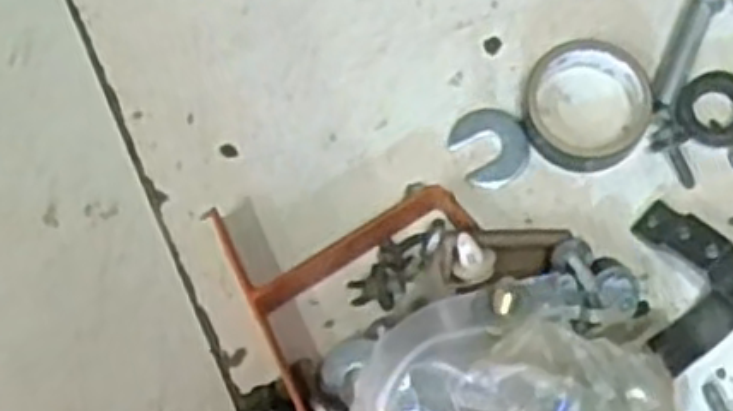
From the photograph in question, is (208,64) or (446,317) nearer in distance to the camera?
(446,317)

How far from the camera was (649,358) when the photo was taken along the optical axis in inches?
16.16

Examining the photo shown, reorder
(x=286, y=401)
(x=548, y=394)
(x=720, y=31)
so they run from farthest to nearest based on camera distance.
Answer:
(x=720, y=31), (x=286, y=401), (x=548, y=394)

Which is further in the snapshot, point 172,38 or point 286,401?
point 172,38

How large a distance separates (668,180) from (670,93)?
0.040m

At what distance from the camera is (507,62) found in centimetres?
49.2

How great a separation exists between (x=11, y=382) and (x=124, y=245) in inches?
2.85

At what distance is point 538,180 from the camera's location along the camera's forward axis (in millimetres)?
471

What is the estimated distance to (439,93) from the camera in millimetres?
488

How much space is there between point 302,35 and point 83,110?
10.1 cm

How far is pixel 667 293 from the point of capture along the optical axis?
0.454 m

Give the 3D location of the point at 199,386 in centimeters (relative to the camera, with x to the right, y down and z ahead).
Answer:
(-6.8, 7.4, 45.5)

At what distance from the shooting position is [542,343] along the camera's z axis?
1.307ft

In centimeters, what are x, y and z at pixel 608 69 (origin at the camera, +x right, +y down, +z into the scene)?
(10.6, -5.9, 48.4)

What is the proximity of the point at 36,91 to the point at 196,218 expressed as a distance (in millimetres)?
94

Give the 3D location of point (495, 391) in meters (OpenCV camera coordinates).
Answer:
(0.046, 0.065, 0.388)

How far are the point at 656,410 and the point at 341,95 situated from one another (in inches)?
7.50

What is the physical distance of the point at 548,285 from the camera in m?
0.424

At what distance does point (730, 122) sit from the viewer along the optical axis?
0.472m

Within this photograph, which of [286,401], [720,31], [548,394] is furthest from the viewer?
[720,31]

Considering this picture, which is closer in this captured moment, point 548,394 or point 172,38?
point 548,394

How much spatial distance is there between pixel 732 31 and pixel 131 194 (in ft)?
0.891

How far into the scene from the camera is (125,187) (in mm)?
485
